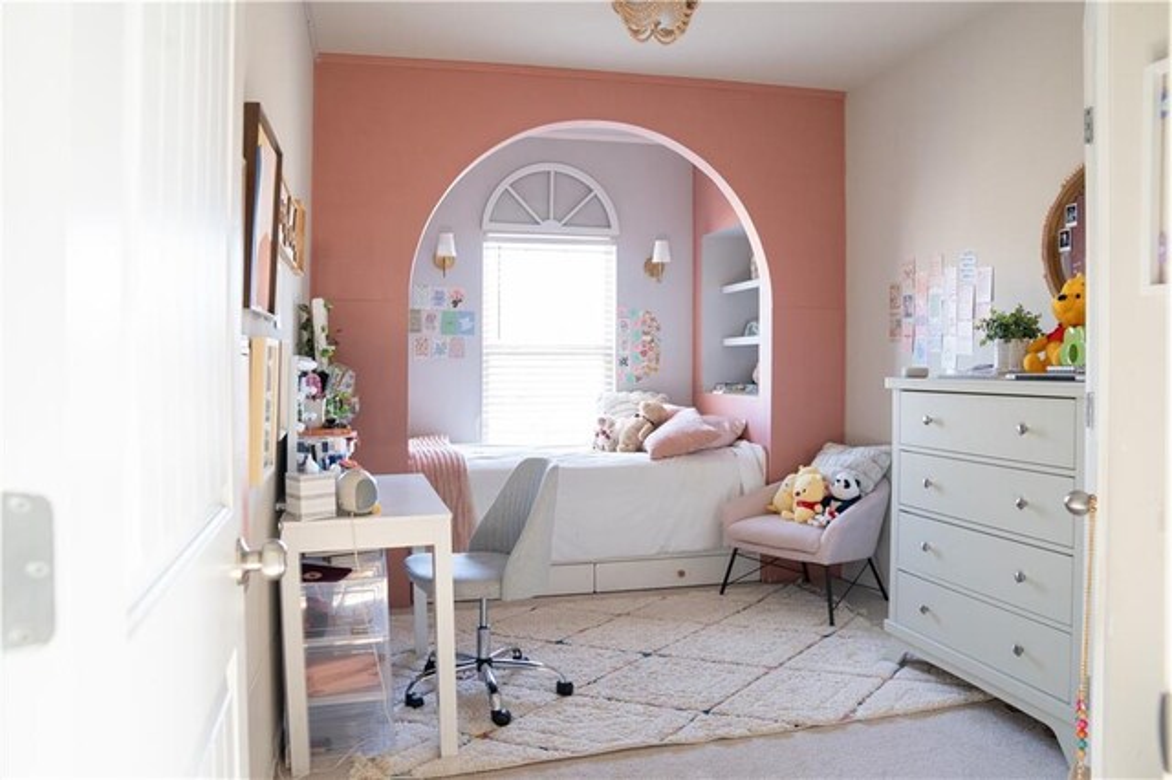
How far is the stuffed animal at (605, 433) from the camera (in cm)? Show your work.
Opposite edges: (605, 415), (605, 451)
True size ≈ 21.9 cm
Apparent size = 451 − 415 = 36 px
Focal length ≈ 870 px
Distance from the camera = focal length × true size / apparent size = 870 × 21.9 / 36 = 529.2 cm
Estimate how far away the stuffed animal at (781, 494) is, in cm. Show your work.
Opposite edges: (796, 473), (777, 514)
True size ≈ 22.9 cm
Apparent size = √((796 − 777)² + (514 − 473)²) = 45 px
Distance from the camera = focal length × true size / apparent size = 870 × 22.9 / 45 = 442.7 cm
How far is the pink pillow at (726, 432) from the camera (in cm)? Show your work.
Opposite edges: (705, 422), (746, 422)
True size ≈ 23.1 cm
Apparent size = 746 − 705 = 41 px
Distance from the camera = focal length × true size / apparent size = 870 × 23.1 / 41 = 490.2 cm
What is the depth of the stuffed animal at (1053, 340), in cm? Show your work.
Opposite edges: (1082, 273), (1031, 373)
True size ≈ 37.4 cm
Apparent size = √((1082 − 1031)² + (373 − 273)²) = 112 px
Distance from the camera = focal length × true size / apparent size = 870 × 37.4 / 112 = 290.5 cm
